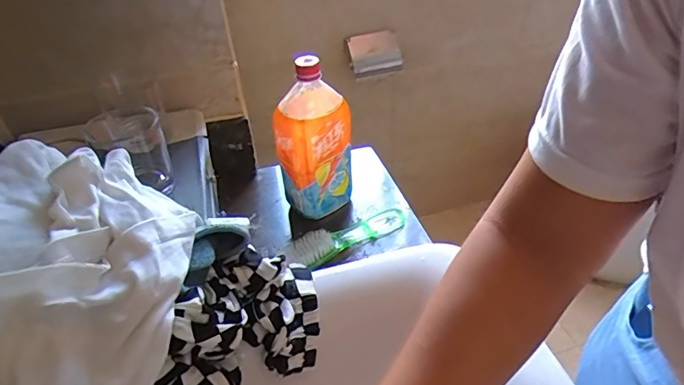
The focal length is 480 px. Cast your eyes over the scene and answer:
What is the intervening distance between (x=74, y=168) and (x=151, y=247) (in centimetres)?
7.9

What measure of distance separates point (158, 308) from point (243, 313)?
8.5cm

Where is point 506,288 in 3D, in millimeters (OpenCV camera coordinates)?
(113, 66, 326)

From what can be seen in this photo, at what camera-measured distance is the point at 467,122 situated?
1.519 meters

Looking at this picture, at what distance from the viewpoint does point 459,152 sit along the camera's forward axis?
61.23 inches

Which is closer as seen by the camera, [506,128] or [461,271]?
[461,271]

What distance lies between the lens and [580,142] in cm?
27.3

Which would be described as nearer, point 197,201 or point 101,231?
point 101,231

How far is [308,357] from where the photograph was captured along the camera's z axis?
0.433 metres

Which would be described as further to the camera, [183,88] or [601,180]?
[183,88]

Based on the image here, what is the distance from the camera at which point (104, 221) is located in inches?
12.67

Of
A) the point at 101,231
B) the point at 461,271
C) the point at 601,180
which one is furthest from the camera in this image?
the point at 461,271

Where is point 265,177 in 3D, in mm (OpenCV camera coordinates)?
(-125, -25, 775)

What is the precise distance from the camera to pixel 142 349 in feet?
0.986

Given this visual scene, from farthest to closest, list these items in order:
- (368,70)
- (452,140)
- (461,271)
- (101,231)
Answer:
1. (452,140)
2. (368,70)
3. (461,271)
4. (101,231)

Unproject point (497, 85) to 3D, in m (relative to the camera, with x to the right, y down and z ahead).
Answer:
(0.501, -0.342, 1.527)

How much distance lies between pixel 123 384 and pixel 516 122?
1.559 meters

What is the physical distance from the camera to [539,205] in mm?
326

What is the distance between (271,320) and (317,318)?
4.5 centimetres

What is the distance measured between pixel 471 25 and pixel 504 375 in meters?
1.207

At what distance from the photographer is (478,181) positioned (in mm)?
1640

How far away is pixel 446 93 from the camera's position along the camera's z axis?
1.408 m

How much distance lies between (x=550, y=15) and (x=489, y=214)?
1206mm
